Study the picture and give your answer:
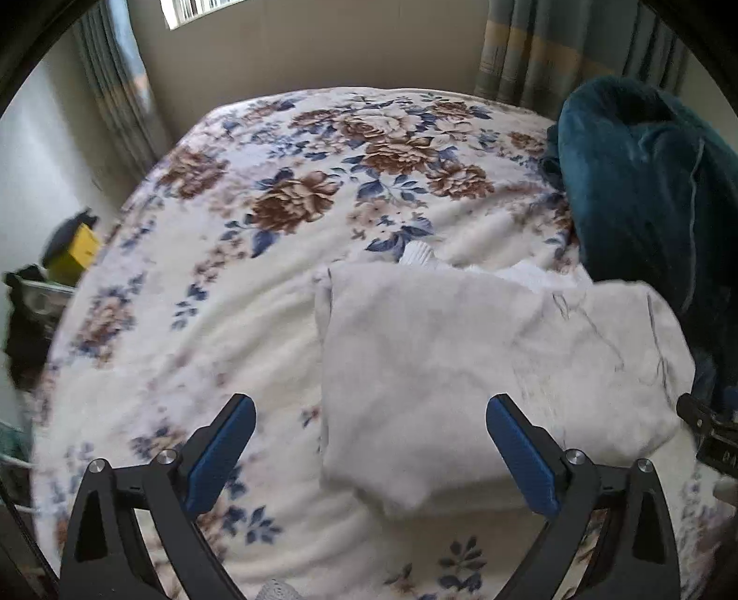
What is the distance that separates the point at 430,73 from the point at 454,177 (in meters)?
0.763

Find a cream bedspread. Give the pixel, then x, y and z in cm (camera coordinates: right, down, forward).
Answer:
(255, 238), at (-16.9, -9.3, 39.8)

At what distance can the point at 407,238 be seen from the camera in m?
0.397

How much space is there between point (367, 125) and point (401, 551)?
738 mm

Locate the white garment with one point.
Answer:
[442,364]

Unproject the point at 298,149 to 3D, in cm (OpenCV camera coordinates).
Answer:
(-14.3, -30.8, 52.0)

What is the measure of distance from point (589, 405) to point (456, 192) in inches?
15.85

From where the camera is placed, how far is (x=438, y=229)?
406 millimetres

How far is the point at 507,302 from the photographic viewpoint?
0.588ft

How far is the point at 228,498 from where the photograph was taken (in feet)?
0.735

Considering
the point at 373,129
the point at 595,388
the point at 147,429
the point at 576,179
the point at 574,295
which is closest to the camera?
the point at 595,388

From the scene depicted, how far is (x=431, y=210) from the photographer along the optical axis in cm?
42.4

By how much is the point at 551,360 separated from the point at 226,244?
1.402 feet

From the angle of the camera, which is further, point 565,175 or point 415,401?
point 565,175

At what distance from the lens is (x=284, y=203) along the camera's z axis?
43.5cm

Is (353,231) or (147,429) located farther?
(353,231)

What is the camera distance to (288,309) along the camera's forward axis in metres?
0.339

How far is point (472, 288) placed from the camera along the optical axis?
0.183 meters

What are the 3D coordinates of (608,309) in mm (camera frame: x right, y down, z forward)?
(188, 5, 167)
